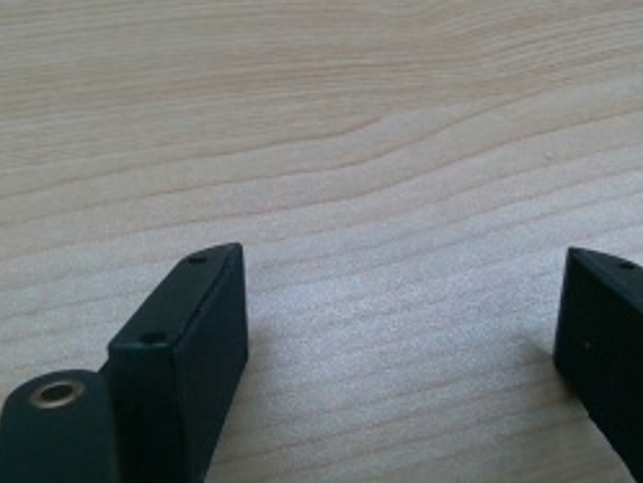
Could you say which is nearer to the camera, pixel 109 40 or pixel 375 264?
pixel 375 264

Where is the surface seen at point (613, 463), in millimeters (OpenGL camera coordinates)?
(53, -41, -98)

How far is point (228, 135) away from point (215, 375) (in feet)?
0.251

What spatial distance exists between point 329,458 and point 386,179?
6.4 centimetres

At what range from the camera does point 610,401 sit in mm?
78

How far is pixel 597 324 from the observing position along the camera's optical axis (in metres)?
0.081

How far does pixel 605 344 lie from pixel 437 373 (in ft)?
0.118

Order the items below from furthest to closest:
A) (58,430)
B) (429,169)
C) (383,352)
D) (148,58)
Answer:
(148,58) → (429,169) → (383,352) → (58,430)

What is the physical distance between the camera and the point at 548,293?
116 millimetres

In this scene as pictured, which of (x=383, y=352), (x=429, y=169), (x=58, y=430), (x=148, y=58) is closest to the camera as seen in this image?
(x=58, y=430)

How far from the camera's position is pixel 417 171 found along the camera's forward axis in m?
0.133

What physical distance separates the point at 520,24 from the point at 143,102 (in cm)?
10.6

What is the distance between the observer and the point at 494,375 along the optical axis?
108 millimetres

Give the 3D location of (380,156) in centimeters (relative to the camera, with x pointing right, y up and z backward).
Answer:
(1.5, 2.0, -13.6)

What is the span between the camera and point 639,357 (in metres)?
0.072

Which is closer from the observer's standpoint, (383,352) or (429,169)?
(383,352)

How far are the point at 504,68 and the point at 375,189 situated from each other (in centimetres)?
5.3

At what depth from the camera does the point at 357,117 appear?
0.466ft

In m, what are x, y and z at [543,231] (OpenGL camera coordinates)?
(0.050, 0.002, -0.124)

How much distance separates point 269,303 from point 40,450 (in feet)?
0.210

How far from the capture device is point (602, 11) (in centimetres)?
16.0

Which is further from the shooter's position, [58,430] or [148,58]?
[148,58]

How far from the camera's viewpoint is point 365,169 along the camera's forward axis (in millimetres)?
134
